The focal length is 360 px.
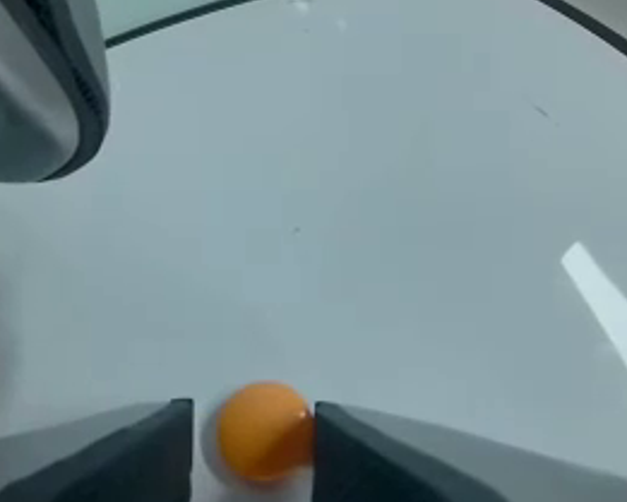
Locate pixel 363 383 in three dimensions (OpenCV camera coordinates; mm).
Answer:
(17, 44, 119)

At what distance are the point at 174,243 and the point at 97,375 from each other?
6.5 centimetres

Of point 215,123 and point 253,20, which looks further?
point 253,20

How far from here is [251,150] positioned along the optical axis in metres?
0.18

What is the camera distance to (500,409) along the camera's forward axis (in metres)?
0.11

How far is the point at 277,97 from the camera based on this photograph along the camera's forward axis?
206 mm

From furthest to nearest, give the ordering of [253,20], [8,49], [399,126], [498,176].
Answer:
1. [253,20]
2. [399,126]
3. [498,176]
4. [8,49]

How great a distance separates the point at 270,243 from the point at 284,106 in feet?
0.31

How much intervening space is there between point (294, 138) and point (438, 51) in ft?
0.41

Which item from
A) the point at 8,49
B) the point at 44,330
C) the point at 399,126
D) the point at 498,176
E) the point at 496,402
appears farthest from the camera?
the point at 399,126

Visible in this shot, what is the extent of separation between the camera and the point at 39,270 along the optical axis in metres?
0.15

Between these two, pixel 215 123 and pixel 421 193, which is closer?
pixel 421 193

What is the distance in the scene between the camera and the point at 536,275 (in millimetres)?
135

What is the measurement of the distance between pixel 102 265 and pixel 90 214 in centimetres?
3.7

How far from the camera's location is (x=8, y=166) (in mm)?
48

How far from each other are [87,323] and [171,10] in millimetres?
1300

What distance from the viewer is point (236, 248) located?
0.495 ft

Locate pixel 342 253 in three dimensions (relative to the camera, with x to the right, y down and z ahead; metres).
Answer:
(0.012, 0.001, 0.146)

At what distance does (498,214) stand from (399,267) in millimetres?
51

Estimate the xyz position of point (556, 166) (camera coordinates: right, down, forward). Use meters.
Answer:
(0.118, -0.038, 0.162)

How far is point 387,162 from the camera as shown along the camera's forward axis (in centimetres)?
17.1

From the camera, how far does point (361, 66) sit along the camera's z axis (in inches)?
8.54

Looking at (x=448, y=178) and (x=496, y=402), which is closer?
(x=496, y=402)
